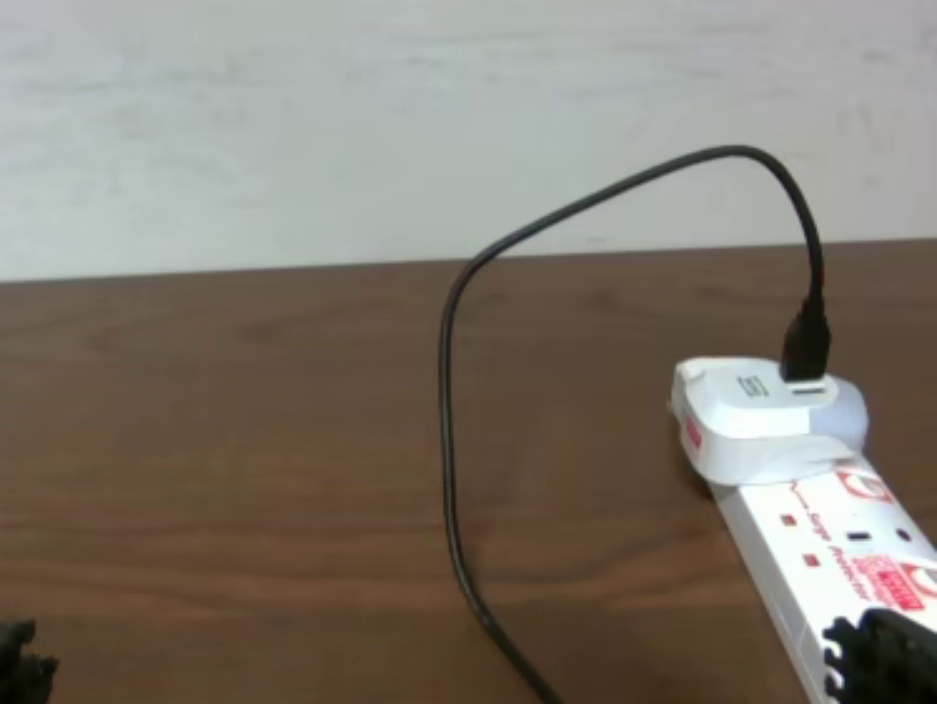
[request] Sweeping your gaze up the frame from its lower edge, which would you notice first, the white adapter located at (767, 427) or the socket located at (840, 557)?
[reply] the socket
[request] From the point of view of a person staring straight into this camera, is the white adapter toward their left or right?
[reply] left
